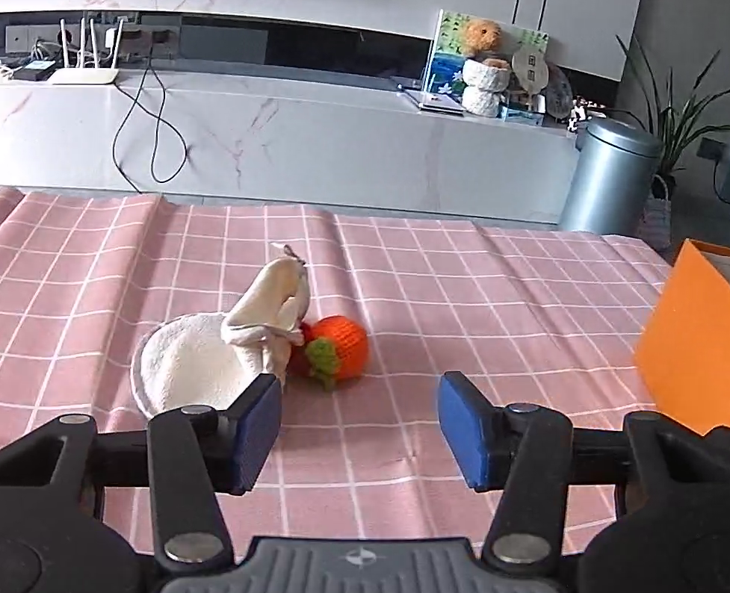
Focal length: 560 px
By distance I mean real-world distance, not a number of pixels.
How far do you reckon the point at column 665, row 203 is from the point at column 143, row 160?

1642 millimetres

Give a pixel on a grey bin, and its distance along the optical axis in mm.

column 608, row 176, 1476 millimetres

Locate an orange box with one point.

column 724, row 360

the depth at the point at column 271, row 355?

298 millimetres

Give a pixel on an orange knitted fruit, and its distance along the optical axis in mm.

column 339, row 349, 344 millimetres

